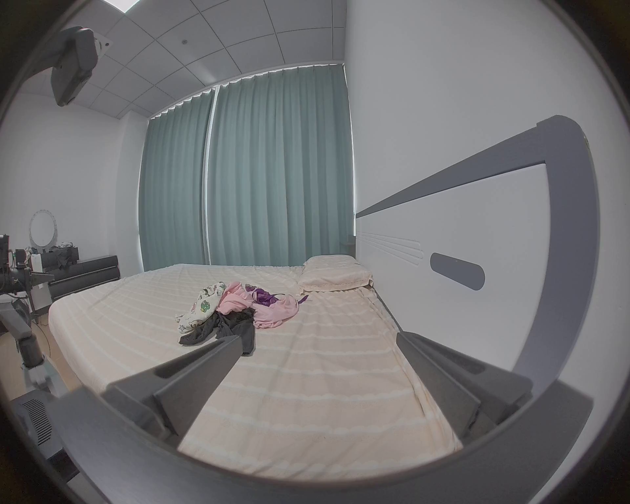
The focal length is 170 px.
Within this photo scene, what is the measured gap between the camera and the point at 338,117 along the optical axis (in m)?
1.604

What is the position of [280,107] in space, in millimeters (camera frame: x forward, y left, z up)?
(1639, 411, 1737)

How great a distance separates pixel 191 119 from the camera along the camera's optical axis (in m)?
1.724

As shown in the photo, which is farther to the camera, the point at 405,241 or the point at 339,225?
the point at 339,225

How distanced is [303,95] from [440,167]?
2.203m

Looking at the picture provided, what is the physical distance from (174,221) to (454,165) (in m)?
2.836

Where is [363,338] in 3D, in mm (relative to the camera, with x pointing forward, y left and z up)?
(495, -156, -273)

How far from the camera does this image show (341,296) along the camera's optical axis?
827 mm

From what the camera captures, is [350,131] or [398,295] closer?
[398,295]

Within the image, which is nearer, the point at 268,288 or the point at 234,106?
the point at 268,288

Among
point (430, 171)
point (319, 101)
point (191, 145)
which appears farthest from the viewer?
point (191, 145)

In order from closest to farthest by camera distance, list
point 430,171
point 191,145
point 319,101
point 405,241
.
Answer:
1. point 430,171
2. point 405,241
3. point 319,101
4. point 191,145

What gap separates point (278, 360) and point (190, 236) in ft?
7.426

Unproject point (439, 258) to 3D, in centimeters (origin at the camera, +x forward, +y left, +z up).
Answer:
(30.0, -25.6, -1.2)

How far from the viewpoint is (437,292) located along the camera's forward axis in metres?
0.305

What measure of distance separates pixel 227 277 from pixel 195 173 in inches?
65.29

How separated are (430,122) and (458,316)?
0.399 metres

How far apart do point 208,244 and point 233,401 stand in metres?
2.094

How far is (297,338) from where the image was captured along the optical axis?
511 millimetres

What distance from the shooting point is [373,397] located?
0.278 meters

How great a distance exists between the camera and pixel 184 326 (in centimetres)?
48.5

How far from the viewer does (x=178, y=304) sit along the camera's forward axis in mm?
696

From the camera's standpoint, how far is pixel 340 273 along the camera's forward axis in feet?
3.057
